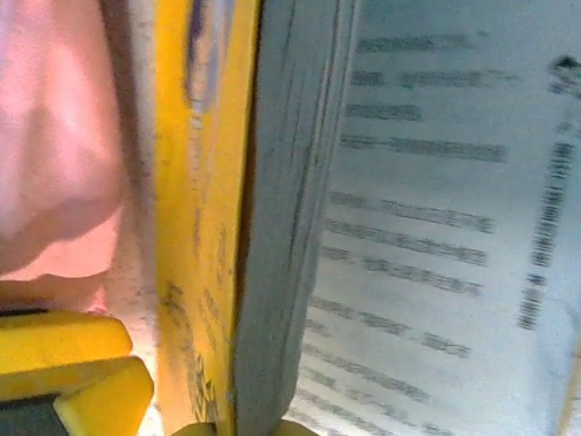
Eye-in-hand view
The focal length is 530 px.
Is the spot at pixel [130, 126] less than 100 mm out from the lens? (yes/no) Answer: No.
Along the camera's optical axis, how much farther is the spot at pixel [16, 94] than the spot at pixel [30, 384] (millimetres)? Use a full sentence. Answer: Behind the spot at pixel [30, 384], at a greater camera distance, sits the spot at pixel [16, 94], by 48 mm.
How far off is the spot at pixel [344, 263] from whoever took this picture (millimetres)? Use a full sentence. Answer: The spot at pixel [344, 263] appears at a camera distance of 164 mm.
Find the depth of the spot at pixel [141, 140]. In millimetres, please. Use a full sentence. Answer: The image puts the spot at pixel [141, 140] at a depth of 216 mm.
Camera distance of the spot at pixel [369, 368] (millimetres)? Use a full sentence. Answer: The spot at pixel [369, 368] is at a depth of 164 mm.
